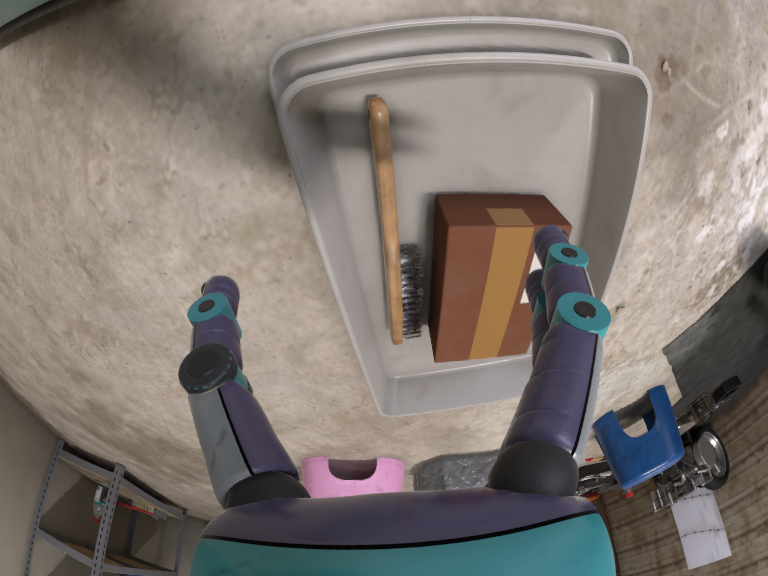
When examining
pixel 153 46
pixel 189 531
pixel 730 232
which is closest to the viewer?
pixel 153 46

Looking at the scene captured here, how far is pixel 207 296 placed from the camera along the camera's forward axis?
103 millimetres

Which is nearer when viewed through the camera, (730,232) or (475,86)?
(475,86)

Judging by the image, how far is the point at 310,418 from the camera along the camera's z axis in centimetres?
56.9

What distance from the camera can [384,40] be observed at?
0.198 metres

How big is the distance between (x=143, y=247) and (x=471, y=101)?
37.7 cm

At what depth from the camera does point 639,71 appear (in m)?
0.149

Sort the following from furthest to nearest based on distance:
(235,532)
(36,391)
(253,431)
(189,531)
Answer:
(189,531) → (36,391) → (253,431) → (235,532)

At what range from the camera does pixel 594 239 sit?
29.0 centimetres

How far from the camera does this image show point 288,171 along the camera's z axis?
0.269m

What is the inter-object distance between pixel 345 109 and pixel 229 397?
23.5 centimetres

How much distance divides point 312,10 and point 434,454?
2.764 ft

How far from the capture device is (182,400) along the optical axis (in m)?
0.539

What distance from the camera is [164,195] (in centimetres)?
27.1

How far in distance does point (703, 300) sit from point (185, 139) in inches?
32.71

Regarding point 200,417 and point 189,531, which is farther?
point 189,531

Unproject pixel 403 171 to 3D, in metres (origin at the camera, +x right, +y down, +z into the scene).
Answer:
(0.017, -0.101, 0.270)

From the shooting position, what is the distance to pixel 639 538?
1372 mm

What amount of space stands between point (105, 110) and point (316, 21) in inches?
8.75

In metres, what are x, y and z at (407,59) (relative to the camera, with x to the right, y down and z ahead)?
(0.014, -0.136, 0.161)

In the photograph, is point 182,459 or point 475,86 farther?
point 182,459

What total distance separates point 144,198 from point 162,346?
0.860ft

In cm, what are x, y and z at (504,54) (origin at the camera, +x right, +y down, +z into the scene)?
(7.5, -14.5, 15.7)
